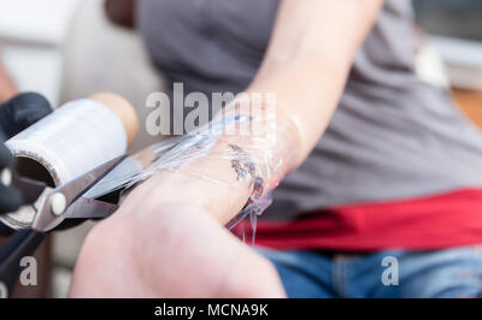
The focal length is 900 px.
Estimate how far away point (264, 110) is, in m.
0.666
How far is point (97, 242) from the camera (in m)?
0.507
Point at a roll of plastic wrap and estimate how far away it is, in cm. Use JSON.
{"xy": [71, 144], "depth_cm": 57.0}
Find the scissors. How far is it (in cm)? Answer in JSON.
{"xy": [42, 223], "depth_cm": 53.2}
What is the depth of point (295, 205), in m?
0.846
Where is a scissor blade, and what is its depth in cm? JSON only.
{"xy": [69, 195], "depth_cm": 54.6}
